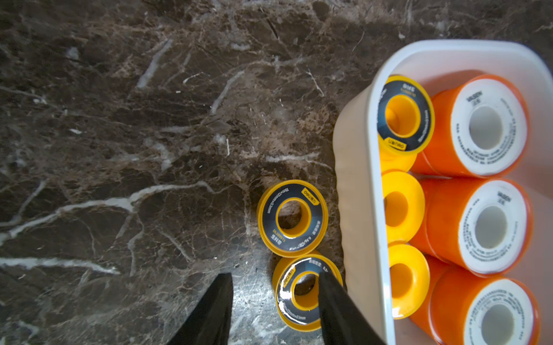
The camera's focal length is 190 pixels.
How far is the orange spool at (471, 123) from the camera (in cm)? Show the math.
True span ≈ 6.9 cm
Edges: (468, 176), (475, 78)
Span in pixels = √((475 − 468)² + (176 − 78)²) = 98 px
Depth = focal length × true span / span in pixels = 190 × 6.9 / 98 = 13.4 cm
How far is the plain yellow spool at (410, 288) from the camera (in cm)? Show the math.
True span ≈ 5.4 cm
Edges: (408, 245), (412, 313)
Span in pixels = √((412 − 408)² + (313 − 245)²) = 68 px
Depth = focal length × true span / span in pixels = 190 × 5.4 / 68 = 15.1 cm
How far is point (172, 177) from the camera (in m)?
0.147
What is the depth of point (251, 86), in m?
0.159
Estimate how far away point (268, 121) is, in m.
0.162
